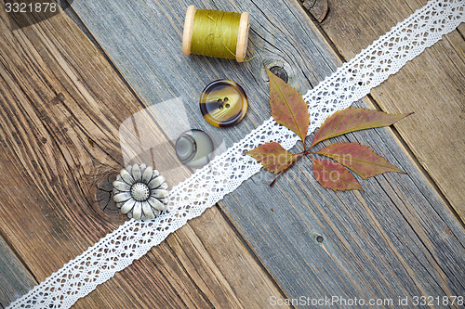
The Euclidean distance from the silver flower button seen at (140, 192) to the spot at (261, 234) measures seventy-three millimetres.
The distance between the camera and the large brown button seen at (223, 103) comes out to two hundred twenty-three millimetres.
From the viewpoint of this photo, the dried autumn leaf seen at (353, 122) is two hundred twenty-three millimetres away.
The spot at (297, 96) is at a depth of two hundred twenty-one millimetres.
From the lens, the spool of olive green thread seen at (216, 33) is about two hundred nine millimetres away.
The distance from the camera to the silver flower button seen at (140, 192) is two hundred fourteen millimetres.
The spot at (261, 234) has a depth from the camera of two hundred twenty-seven millimetres.
